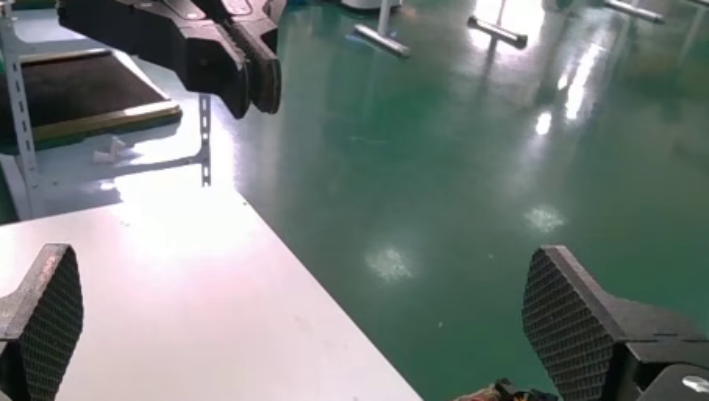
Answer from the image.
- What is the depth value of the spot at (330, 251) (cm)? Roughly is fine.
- I'd say 204cm.
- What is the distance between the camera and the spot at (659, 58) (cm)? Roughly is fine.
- The depth is 355cm.
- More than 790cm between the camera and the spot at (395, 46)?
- Nope.
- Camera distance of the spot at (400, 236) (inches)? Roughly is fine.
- About 84in.
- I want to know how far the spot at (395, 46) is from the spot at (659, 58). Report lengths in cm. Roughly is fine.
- Approximately 128cm.
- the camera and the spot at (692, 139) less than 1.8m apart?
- Nope.
